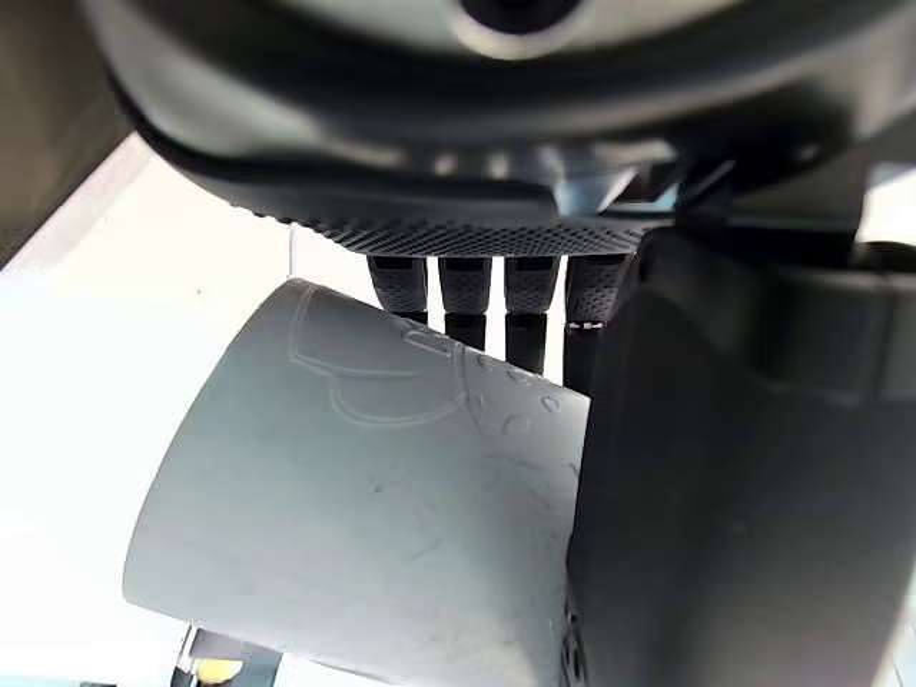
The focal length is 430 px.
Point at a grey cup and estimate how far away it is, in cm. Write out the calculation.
Pixel: (374, 501)
Endpoints: (179, 429), (564, 557)
Size in pixels = √((564 − 179)² + (557 − 429)²) = 406 px
True size ≈ 6.3 cm
Distance from the camera = focal length × true size / size in pixels = 430 × 6.3 / 406 = 6.7 cm
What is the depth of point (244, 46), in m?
0.040
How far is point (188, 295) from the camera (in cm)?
35.0
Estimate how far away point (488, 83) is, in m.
0.042
